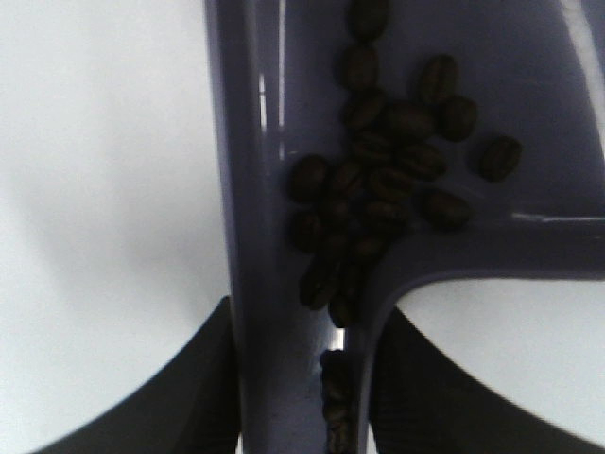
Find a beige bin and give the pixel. The camera can't see the beige bin from here.
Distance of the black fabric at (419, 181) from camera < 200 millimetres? I can't find the black fabric in this picture.
